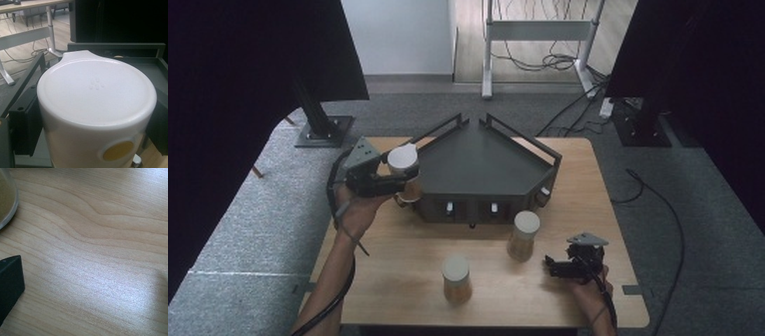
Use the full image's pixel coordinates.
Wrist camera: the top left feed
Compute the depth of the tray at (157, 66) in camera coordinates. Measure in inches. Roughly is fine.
15 inches.
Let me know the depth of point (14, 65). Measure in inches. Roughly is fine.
84 inches.
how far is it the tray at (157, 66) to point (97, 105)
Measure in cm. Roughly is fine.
36 centimeters.
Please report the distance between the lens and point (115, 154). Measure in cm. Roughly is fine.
6 centimeters.
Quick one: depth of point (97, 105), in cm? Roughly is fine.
6 centimeters.
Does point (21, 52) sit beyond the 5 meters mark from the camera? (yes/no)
No.
